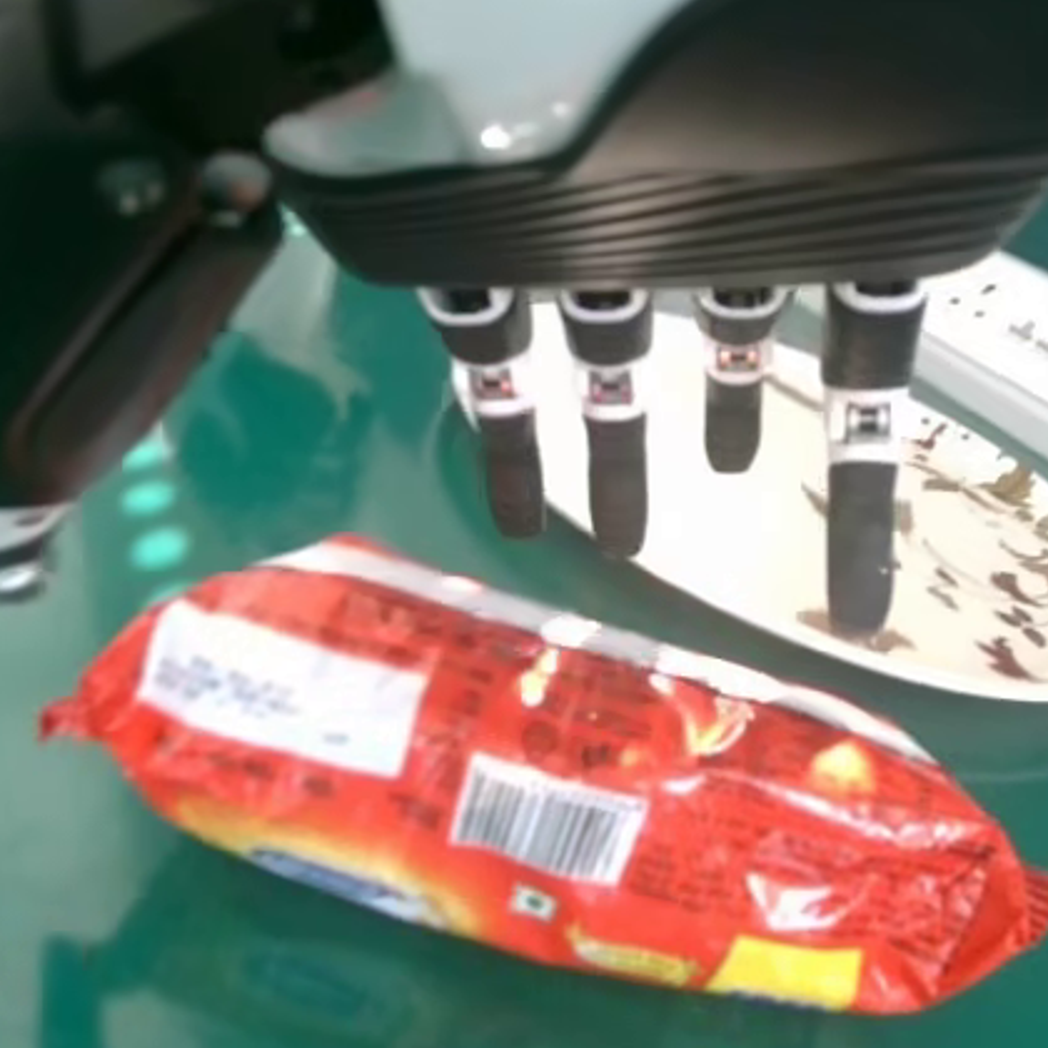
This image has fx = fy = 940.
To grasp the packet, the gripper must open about 2.1 inches.
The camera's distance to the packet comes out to 5.0 inches.
